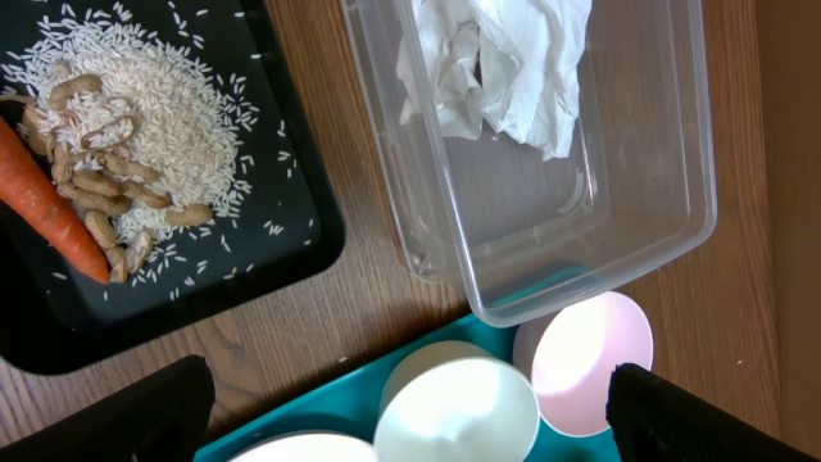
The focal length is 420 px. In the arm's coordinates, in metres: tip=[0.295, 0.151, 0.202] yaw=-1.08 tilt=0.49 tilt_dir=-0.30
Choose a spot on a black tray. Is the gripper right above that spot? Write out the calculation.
Black tray: at (67, 327)
Where the gripper would land: (305, 246)
Offset right in the picture ≈ -0.141 m
Offset up in the picture ≈ -0.045 m
Picture right, in the arm's axes = (cos(yaw), sin(yaw)) = (cos(-1.08), sin(-1.08)) = (0.471, -0.882)
Picture up, in the arm's axes = (-sin(yaw), cos(yaw)) = (0.882, 0.471)
Move = offset right · picture right + offset up · picture up = -0.141 · (0.471, -0.882) + (-0.045) · (0.882, 0.471) = (-0.106, 0.103) m
New position = tip + move = (0.295, 0.151) + (-0.106, 0.103) = (0.189, 0.254) m
Length of the move = √((-0.106)² + 0.103²) = 0.148 m
Lined up (within 0.02 m)? 0.148 ≥ 0.02, so no
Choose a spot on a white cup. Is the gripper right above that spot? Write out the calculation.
White cup: at (459, 406)
Where the gripper would land: (305, 246)
Offset right in the picture ≈ 0.116 m
Offset up in the picture ≈ -0.132 m
Picture right, in the arm's axes = (cos(yaw), sin(yaw)) = (cos(-1.08), sin(-1.08)) = (0.471, -0.882)
Picture up, in the arm's axes = (-sin(yaw), cos(yaw)) = (0.882, 0.471)
Move = offset right · picture right + offset up · picture up = 0.116 · (0.471, -0.882) + (-0.132) · (0.882, 0.471) = (-0.062, -0.164) m
New position = tip + move = (0.295, 0.151) + (-0.062, -0.164) = (0.233, -0.013) m
Length of the move = √((-0.062)² + (-0.164)²) = 0.175 m
Lined up (within 0.02 m)? 0.175 ≥ 0.02, so no
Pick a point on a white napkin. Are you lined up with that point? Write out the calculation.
White napkin: at (529, 45)
Where the gripper would land: (305, 246)
Offset right in the picture ≈ 0.126 m
Offset up in the picture ≈ 0.127 m
Picture right, in the arm's axes = (cos(yaw), sin(yaw)) = (cos(-1.08), sin(-1.08)) = (0.471, -0.882)
Picture up, in the arm's axes = (-sin(yaw), cos(yaw)) = (0.882, 0.471)
Move = offset right · picture right + offset up · picture up = 0.126 · (0.471, -0.882) + 0.127 · (0.882, 0.471) = (0.171, -0.051) m
New position = tip + move = (0.295, 0.151) + (0.171, -0.051) = (0.466, 0.100) m
Length of the move = √(0.171² + (-0.051)²) = 0.178 m
Lined up (within 0.02 m)? 0.178 ≥ 0.02, so no
